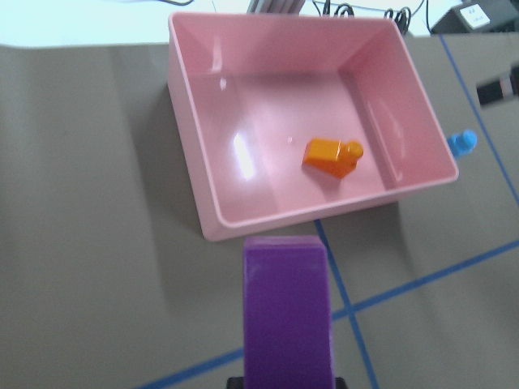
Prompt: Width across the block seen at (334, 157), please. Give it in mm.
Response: 47 mm

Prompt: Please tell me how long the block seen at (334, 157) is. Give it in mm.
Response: 70 mm

